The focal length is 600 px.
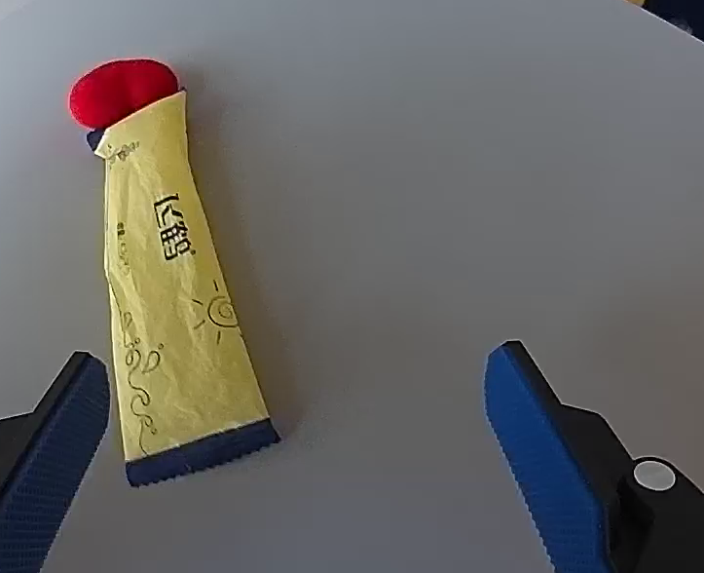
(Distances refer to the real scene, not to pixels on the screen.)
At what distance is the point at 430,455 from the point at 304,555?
4.4cm

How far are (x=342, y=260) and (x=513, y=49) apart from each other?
13.9cm

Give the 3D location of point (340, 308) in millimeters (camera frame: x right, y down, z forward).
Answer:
(-4, 7, 191)

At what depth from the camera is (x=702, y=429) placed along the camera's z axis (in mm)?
156

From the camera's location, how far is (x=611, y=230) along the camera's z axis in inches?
7.79

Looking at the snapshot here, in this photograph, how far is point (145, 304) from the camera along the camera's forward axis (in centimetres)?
17.8

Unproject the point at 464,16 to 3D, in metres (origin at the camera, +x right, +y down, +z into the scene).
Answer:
(0.059, -0.133, 0.273)

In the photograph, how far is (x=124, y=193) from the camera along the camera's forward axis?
19.7 centimetres

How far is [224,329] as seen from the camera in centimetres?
17.2

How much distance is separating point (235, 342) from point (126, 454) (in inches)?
1.90

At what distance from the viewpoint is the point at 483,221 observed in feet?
0.671

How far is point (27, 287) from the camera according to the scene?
203mm

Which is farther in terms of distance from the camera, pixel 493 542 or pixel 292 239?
pixel 292 239

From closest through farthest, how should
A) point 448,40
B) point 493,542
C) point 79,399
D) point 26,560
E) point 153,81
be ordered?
point 26,560, point 79,399, point 493,542, point 153,81, point 448,40

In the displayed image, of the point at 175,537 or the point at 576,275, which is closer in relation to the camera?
the point at 175,537

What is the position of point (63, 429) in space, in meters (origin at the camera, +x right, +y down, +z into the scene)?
(-0.047, 0.025, 0.090)

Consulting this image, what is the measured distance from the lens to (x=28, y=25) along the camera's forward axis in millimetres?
312

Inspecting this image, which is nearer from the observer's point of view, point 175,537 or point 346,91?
point 175,537

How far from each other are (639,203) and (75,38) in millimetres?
303

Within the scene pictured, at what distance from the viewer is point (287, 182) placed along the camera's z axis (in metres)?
0.221

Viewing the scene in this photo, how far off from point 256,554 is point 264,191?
12.9 cm

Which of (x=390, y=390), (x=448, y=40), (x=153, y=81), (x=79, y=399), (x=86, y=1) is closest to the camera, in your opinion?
(x=79, y=399)

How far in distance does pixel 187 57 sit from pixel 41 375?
171 mm
